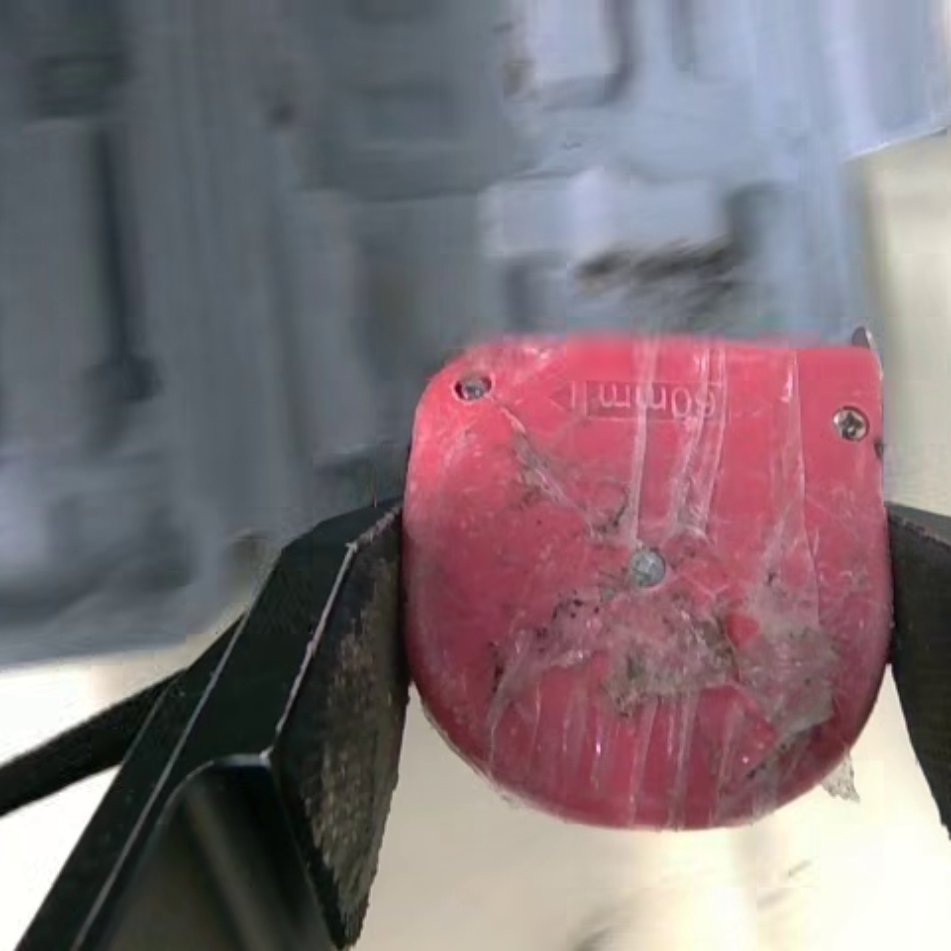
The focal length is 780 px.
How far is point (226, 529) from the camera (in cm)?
14.6
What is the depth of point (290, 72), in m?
0.154
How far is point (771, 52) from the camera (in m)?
0.156
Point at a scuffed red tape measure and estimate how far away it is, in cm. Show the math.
Location: (648, 583)
Endpoints: (647, 339), (647, 827)
Apparent span = 827 - 339 = 488 px
Actual span ≈ 5.5 cm
Distance from the camera = focal length × actual span / apparent span = 780 × 5.5 / 488 = 8.8 cm
